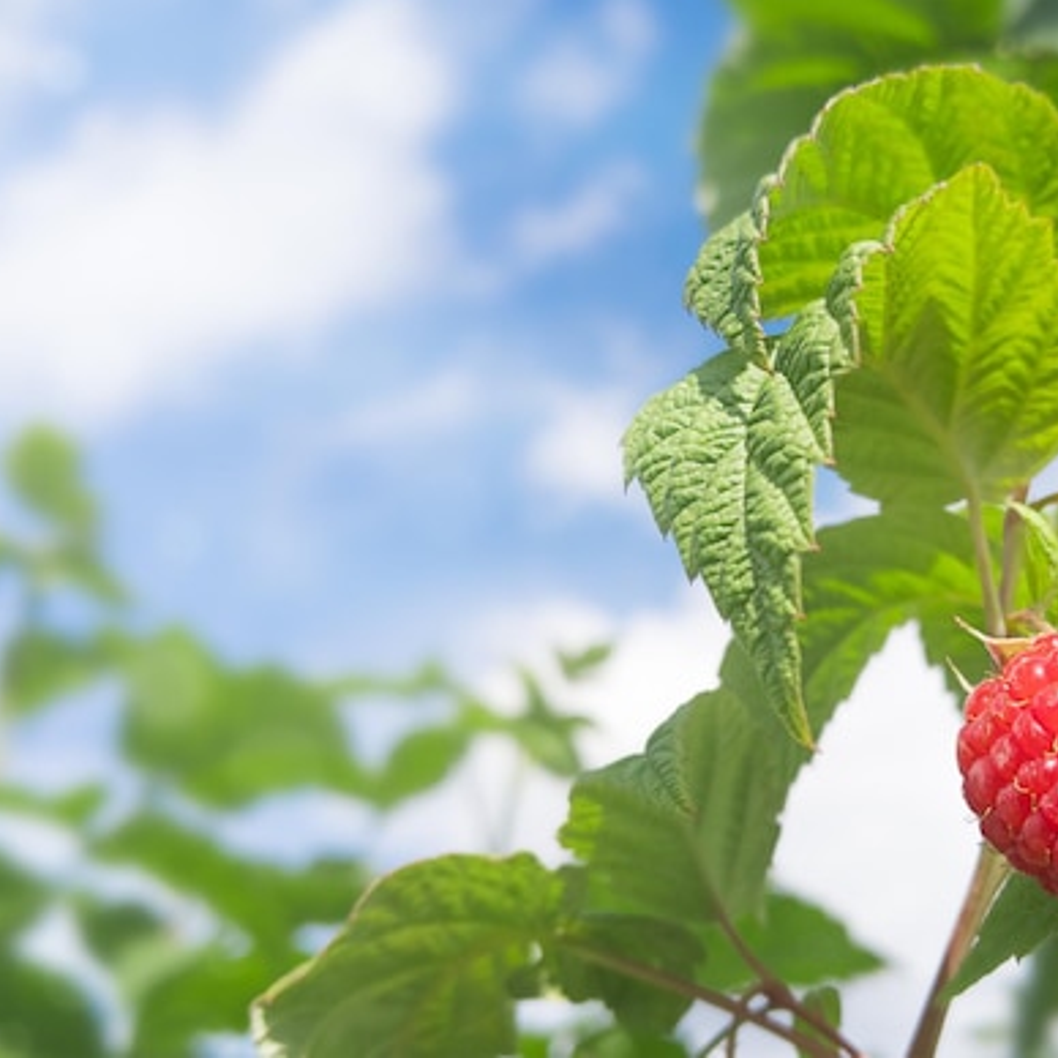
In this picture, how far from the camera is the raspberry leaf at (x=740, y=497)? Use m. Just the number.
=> 0.218
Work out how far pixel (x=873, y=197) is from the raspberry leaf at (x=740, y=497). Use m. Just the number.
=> 0.040
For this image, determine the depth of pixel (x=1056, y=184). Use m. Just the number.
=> 0.249
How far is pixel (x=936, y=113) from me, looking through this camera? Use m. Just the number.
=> 0.246
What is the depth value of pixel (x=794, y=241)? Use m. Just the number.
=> 0.247
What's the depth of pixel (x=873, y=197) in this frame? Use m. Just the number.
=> 0.248
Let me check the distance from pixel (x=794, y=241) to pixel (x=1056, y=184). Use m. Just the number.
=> 0.022
